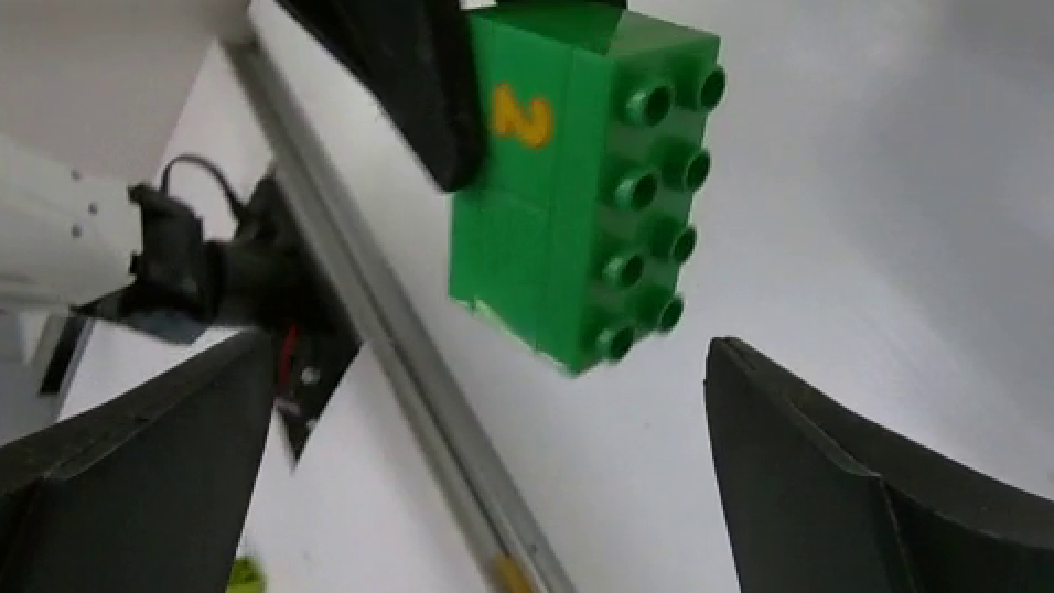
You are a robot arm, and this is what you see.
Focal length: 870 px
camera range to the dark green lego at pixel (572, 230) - 15.8 centimeters
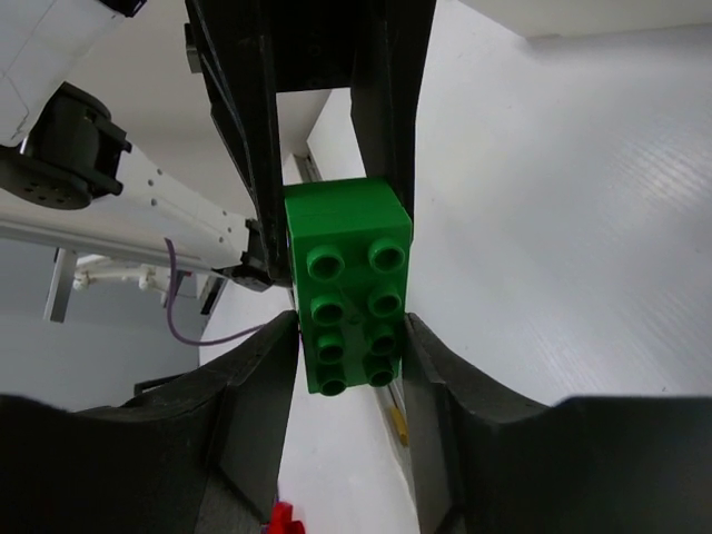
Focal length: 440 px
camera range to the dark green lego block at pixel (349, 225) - 11.5 centimeters
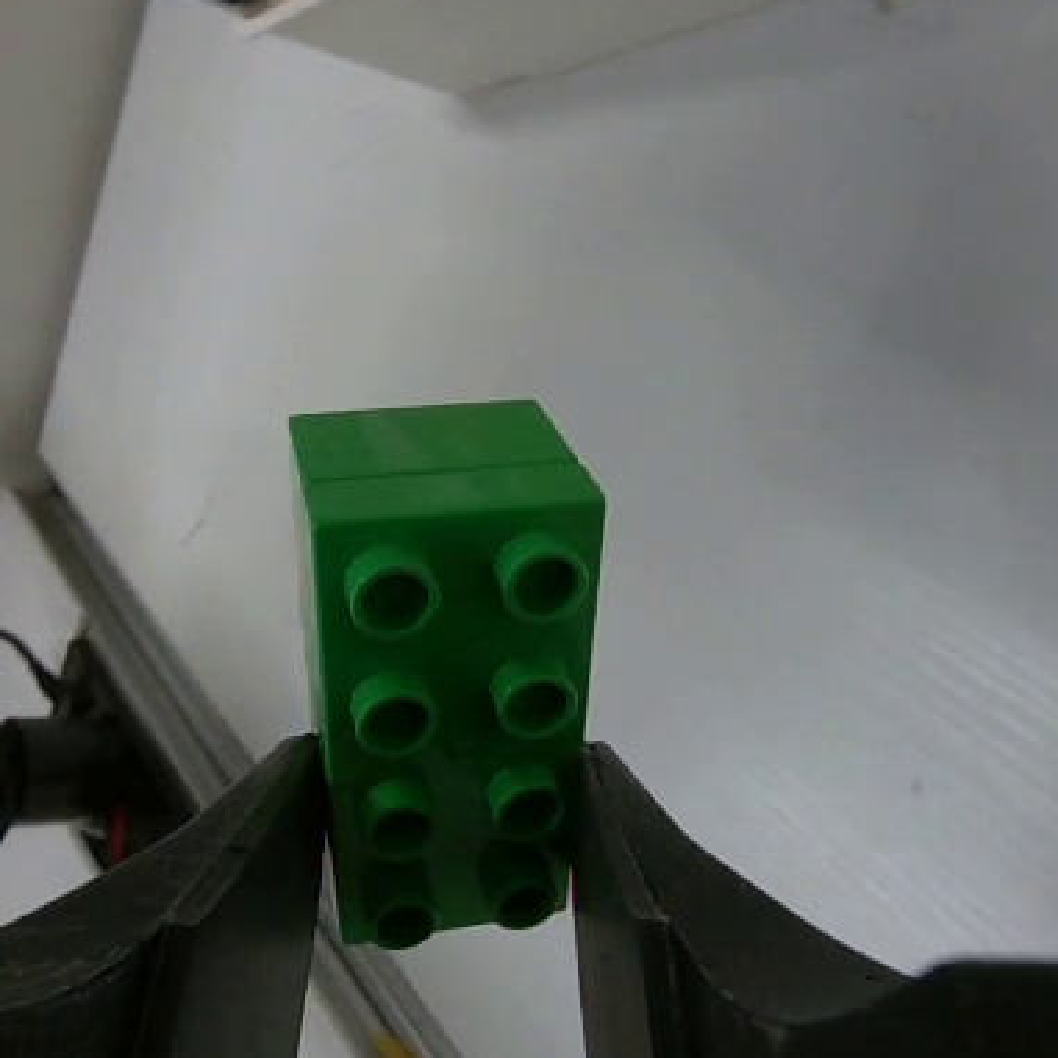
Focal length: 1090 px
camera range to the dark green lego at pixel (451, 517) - 11.2 centimeters
